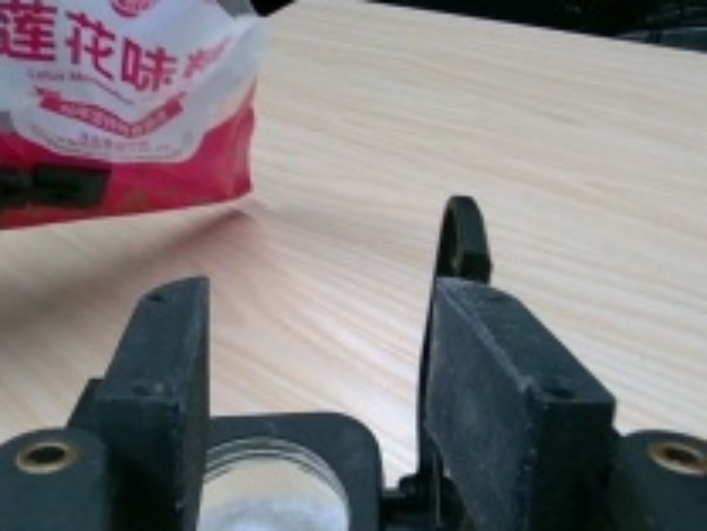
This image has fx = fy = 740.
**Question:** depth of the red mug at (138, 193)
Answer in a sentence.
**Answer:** No red mug in view, so I can't say.

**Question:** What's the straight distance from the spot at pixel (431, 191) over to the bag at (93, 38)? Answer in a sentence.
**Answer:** Between the spot at pixel (431, 191) and the bag at (93, 38), the distance is 8.4 in.

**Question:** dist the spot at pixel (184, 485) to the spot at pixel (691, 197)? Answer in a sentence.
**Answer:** The segment joining the spot at pixel (184, 485) and the spot at pixel (691, 197) has a length of 15.3 in.

